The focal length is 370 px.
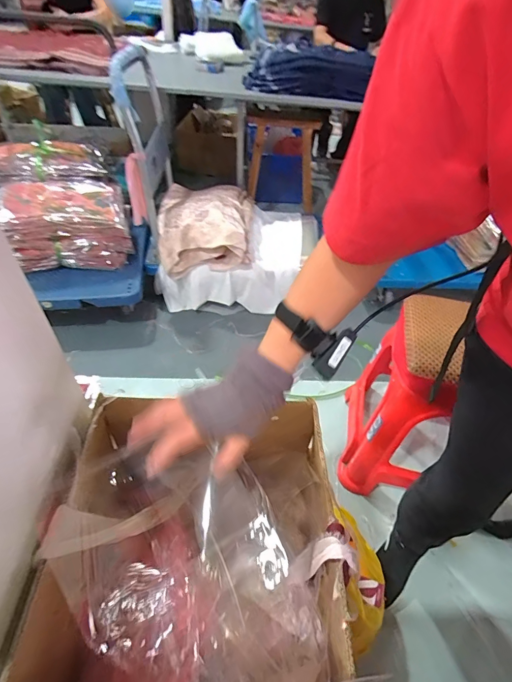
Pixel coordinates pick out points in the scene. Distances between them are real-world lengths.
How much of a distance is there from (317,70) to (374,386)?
55.52 inches

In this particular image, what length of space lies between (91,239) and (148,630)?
49.28 inches

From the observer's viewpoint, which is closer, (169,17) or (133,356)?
(133,356)

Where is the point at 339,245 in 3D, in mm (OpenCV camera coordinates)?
(83, -93, 359)

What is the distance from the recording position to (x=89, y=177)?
146.5 cm

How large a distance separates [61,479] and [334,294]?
1.390ft

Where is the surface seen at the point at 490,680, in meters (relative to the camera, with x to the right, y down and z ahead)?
(0.523, 0.756, 0.774)

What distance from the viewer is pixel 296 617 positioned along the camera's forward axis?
583 mm

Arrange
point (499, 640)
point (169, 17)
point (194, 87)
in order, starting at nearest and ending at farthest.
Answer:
1. point (499, 640)
2. point (194, 87)
3. point (169, 17)

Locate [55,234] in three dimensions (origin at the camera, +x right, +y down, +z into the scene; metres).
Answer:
(-0.686, -0.366, 1.314)

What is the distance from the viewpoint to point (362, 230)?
0.321 m

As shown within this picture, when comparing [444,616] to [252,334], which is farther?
[252,334]

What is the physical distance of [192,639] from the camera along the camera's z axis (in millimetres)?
457

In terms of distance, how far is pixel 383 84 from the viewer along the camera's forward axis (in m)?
0.235

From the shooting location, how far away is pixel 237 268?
1.482 m

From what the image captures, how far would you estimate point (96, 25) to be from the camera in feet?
6.967

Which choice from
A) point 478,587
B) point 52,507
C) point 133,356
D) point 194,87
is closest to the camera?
point 52,507

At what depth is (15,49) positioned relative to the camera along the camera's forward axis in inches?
60.39

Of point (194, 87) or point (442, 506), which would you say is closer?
point (442, 506)

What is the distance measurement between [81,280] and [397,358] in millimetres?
1152

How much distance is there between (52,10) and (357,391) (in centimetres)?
209.5

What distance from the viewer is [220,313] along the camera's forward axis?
160.1cm

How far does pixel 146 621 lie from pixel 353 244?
1.597ft
